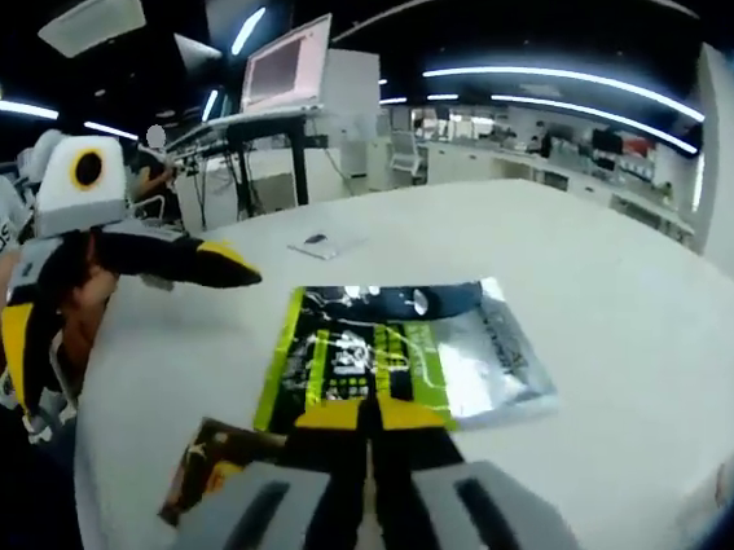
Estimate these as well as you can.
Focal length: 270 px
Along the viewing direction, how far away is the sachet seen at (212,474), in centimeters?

8.6 cm.

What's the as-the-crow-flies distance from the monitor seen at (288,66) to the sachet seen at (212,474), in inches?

28.5 in.

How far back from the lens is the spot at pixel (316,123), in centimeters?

382.0 cm.

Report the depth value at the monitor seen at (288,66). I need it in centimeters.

48.9 cm.

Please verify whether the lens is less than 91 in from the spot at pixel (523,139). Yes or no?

No.

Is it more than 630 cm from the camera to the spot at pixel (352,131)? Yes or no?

No.

